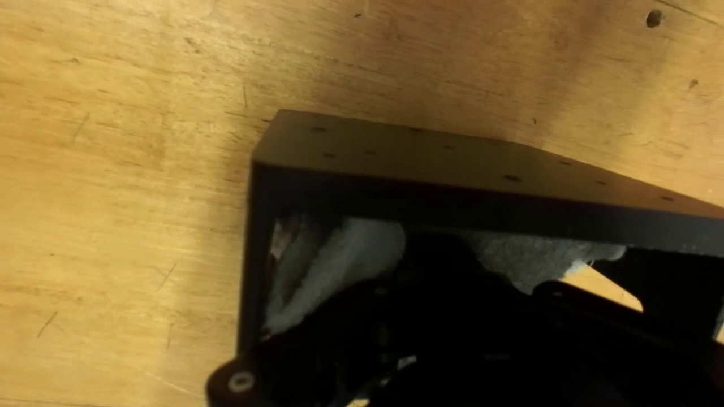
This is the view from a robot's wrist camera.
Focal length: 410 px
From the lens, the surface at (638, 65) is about 24 centimeters away.
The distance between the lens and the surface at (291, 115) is 19 centimeters.
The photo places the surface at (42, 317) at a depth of 23 centimeters.
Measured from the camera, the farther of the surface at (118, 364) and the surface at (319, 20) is the surface at (118, 364).
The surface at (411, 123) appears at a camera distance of 23 centimeters.
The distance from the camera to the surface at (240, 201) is 22 centimeters.
